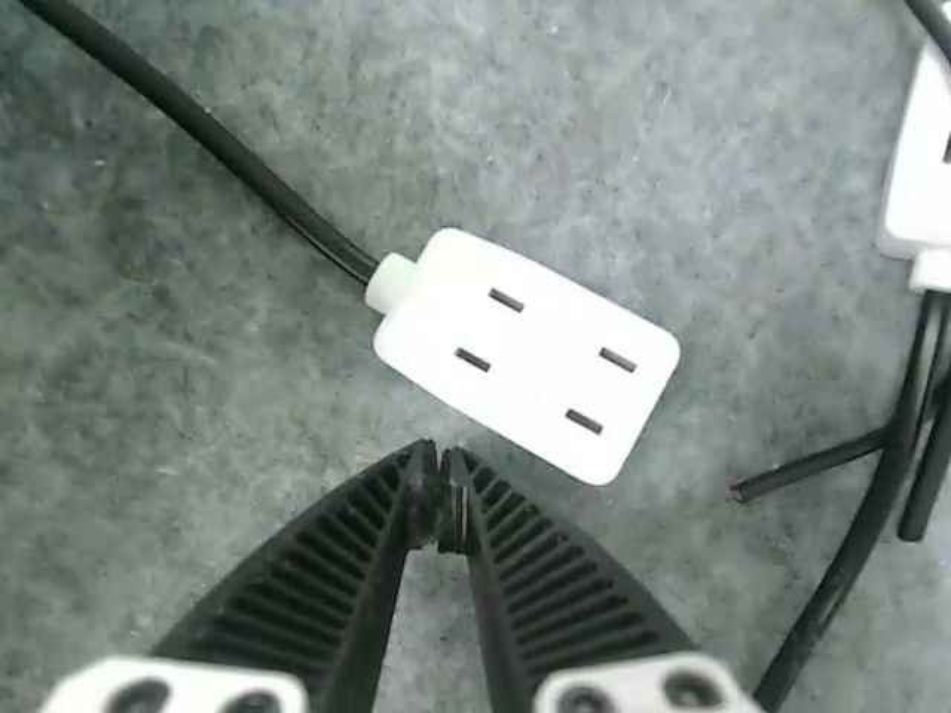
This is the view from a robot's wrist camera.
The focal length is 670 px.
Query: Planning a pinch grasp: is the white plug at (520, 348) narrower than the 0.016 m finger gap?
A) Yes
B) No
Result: B) No
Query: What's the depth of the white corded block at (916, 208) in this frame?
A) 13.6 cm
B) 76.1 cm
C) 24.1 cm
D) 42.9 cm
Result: A) 13.6 cm
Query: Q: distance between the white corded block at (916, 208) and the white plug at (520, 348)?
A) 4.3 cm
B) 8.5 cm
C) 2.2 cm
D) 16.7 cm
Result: B) 8.5 cm
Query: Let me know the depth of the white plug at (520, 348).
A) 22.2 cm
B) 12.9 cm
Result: B) 12.9 cm
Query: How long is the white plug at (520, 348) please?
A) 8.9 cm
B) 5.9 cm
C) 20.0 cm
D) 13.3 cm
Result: B) 5.9 cm
